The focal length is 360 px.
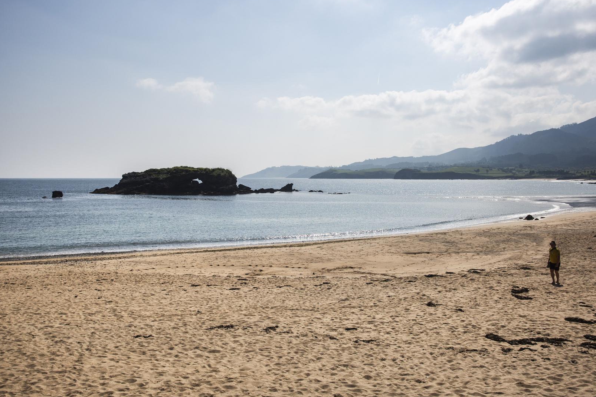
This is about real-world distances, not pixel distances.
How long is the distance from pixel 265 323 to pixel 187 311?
11.3ft

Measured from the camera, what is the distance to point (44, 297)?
1669cm

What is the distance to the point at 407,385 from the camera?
28.1 feet

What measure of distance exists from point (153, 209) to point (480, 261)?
63551 millimetres

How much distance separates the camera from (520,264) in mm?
22403

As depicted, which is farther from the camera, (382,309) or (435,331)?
(382,309)

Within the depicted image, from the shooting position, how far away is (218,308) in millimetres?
14883

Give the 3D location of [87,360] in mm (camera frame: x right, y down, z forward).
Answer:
(-5666, 4361, 10072)

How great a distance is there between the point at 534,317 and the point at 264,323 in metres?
9.37

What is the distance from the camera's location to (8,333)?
39.5 ft

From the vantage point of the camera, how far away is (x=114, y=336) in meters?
11.9

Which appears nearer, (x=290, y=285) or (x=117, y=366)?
(x=117, y=366)

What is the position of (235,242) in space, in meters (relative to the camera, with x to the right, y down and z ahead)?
(-6.45, 4.54, 38.26)

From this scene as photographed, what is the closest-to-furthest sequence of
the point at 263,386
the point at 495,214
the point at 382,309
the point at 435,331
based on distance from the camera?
the point at 263,386 < the point at 435,331 < the point at 382,309 < the point at 495,214

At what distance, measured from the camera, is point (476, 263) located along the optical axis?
77.4ft

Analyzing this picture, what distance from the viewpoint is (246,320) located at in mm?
13317

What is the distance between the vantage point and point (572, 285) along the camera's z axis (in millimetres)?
16782

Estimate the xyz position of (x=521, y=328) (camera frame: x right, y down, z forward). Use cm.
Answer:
(715, 415, 1174)

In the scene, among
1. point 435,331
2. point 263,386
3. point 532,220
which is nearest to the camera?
point 263,386

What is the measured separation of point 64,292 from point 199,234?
2559 centimetres

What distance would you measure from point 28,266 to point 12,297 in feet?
35.8

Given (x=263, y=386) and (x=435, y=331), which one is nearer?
(x=263, y=386)

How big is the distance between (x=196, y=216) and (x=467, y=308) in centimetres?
5363
